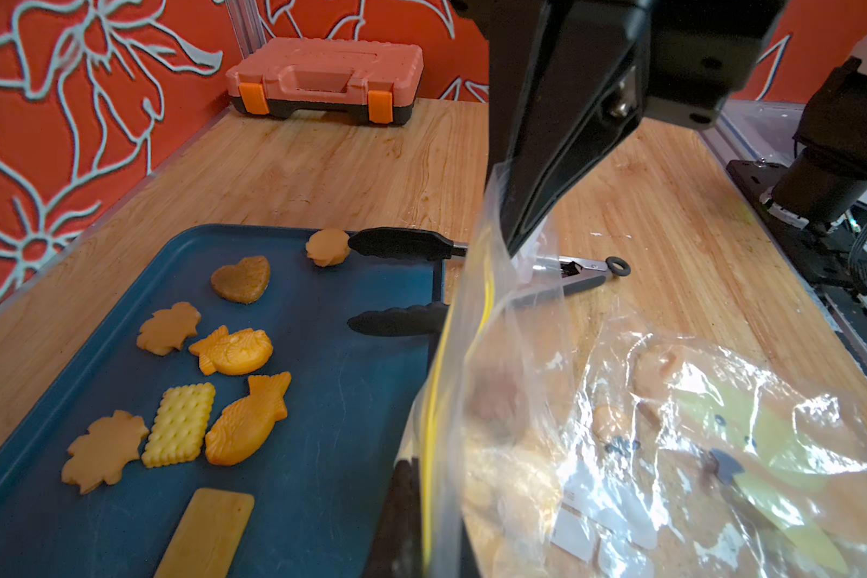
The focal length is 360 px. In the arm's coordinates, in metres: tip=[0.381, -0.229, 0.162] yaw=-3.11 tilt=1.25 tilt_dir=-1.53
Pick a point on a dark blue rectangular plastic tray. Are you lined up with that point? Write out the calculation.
Dark blue rectangular plastic tray: pixel (29, 544)
Spot straight below the gripper: (427, 478)
Offset right in the picture: about -0.224 m
Offset up in the picture: about 0.010 m (measured in the arm's xy plane; from this camera angle, the point appears below the landing spot)
Picture right, in the arm's axes = (cos(yaw), sin(yaw)) = (cos(-3.11), sin(-3.11)) = (-1.000, -0.032)
Picture up, in the arm's axes = (-sin(yaw), cos(yaw)) = (0.032, -1.000)
Move = offset right * picture right + offset up * picture up = -0.224 * (-1.000, -0.032) + 0.010 * (0.032, -1.000) = (0.224, -0.003) m
Target = tip + move = (0.381, -0.229) + (0.224, -0.003) = (0.605, -0.232) m
Distance to move = sqrt(0.224^2 + (-0.003)^2) = 0.224 m
Lined up (within 0.02 m)? 0.224 >= 0.02, so no
